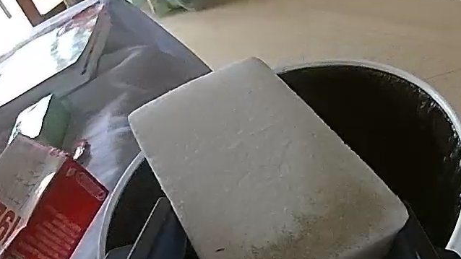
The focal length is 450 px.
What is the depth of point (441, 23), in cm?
113.9
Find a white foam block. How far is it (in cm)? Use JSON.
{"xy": [288, 218], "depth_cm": 10.6}
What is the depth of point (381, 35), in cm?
119.9
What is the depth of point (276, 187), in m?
0.11
